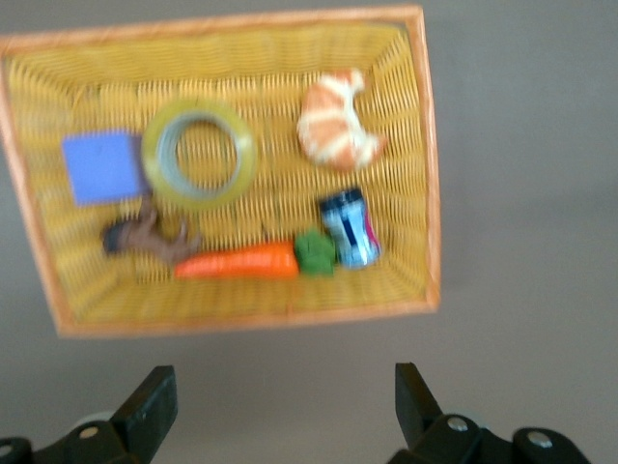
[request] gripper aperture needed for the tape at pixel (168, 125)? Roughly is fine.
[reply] 4 inches.
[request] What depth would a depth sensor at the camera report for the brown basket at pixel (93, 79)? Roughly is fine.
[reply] 15 inches.
